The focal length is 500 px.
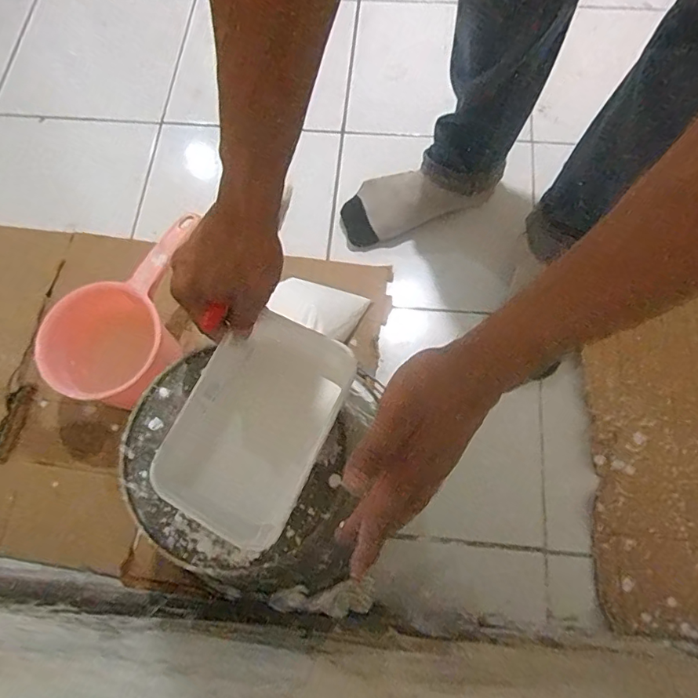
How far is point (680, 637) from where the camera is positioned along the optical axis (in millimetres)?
553

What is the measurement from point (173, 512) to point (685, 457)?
0.59 meters

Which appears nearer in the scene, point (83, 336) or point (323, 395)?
point (323, 395)

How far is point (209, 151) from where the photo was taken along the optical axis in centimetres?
79.2

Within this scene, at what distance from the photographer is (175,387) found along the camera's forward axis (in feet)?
1.46

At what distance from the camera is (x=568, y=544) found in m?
0.59

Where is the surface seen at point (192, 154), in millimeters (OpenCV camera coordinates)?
(-247, -307, 786)

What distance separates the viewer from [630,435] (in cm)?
62.3

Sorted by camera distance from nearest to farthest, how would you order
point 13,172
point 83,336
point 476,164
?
point 83,336 → point 476,164 → point 13,172

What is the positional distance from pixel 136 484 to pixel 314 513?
154 mm

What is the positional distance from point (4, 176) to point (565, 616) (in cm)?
99.2

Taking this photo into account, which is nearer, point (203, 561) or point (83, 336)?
point (203, 561)

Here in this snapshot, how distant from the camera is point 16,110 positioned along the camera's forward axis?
0.84 metres

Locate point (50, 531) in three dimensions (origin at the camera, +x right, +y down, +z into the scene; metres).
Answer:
(-0.369, 0.226, 0.617)

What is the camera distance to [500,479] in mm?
624

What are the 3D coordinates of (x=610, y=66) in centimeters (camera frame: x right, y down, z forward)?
(46.4, -50.2, 88.5)

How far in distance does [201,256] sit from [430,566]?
1.457 feet

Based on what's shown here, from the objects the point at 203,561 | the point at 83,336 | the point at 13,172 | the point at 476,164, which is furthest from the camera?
the point at 13,172

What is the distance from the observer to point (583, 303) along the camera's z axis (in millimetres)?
295

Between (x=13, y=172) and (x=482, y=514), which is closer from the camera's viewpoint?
(x=482, y=514)

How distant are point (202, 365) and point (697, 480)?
0.60 metres

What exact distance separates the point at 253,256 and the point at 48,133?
660 millimetres

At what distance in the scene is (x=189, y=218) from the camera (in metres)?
0.61
